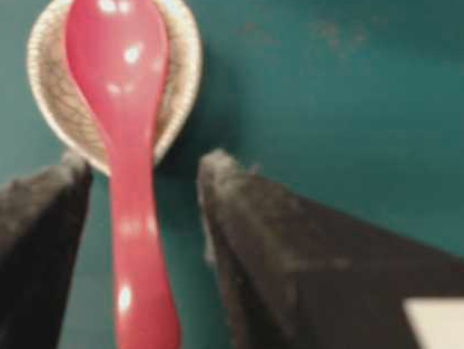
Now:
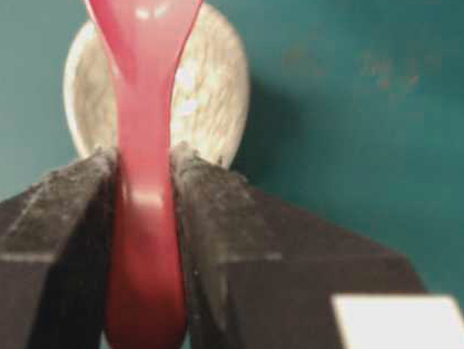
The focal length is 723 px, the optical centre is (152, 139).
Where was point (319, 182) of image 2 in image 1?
[276, 139]
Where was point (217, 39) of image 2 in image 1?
[166, 14]
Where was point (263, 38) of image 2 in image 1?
[216, 17]
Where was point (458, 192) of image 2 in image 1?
[410, 135]
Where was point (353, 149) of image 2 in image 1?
[306, 107]
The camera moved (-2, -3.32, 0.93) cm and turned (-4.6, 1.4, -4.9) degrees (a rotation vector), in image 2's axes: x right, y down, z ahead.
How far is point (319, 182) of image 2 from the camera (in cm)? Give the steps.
Match in image 1: (276, 139)
Lens distortion: small
With the camera's turn undone = (276, 139) rotated by (4.6, -1.4, 4.9) degrees = (260, 91)
Shift in y = 91 - 182 = -91 px
Pixels from centre = 91 - 139 = -48 px
Depth = (focal length · move down - pixels from centre · move ahead) / shift = (723 · (-3.32) - (-48) · 0.93) / (-91) = (-2400.36 - (-44.64)) / (-91) = -2355.72 / (-91) = 25.9 cm
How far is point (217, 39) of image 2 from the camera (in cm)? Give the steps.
Match in image 1: (166, 14)
Lens distortion: small
With the camera's turn undone = (166, 14) rotated by (4.6, -1.4, 4.9) degrees = (162, -46)
Shift in y = -46 - 39 = -85 px
Pixels from centre = -46 - 139 = -185 px
Depth = (focal length · move down - pixels from centre · move ahead) / shift = (723 · (-3.32) - (-185) · 0.93) / (-85) = (-2400.36 - (-172.05)) / (-85) = -2228.31 / (-85) = 26.2 cm
